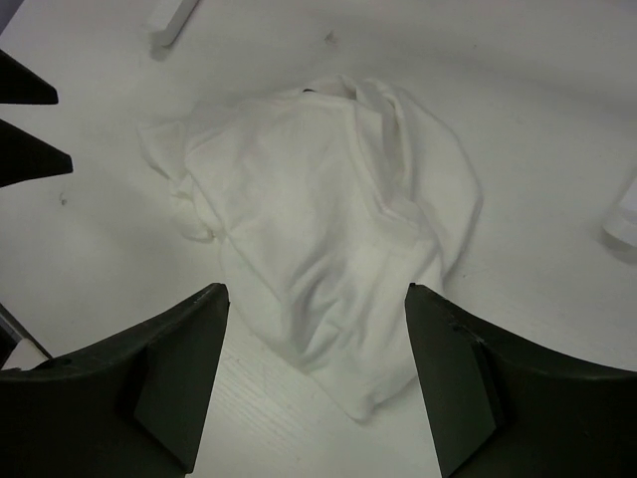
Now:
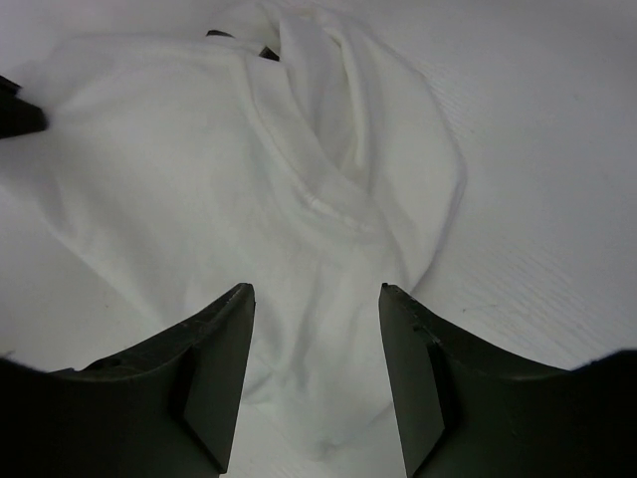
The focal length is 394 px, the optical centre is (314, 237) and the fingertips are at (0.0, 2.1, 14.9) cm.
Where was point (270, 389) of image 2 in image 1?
[332, 352]
